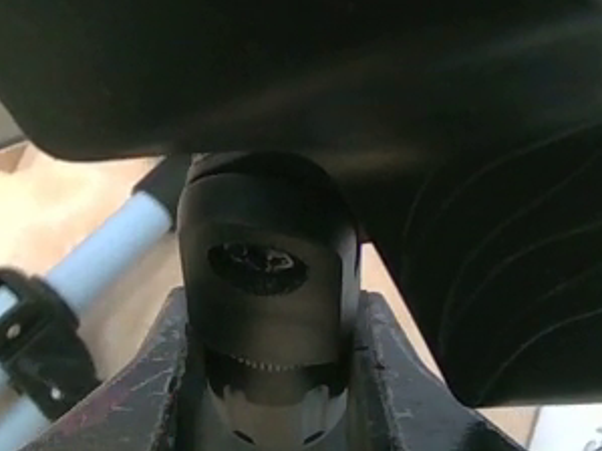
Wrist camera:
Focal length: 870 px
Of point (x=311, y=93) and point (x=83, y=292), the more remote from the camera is point (x=83, y=292).
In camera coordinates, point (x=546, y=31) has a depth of 7 centimeters.
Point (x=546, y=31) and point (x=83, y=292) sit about 26 centimeters from each other.
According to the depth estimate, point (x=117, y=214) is 33 centimeters from the camera.
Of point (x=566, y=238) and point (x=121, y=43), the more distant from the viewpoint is point (x=566, y=238).
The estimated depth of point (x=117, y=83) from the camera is 8 centimeters.
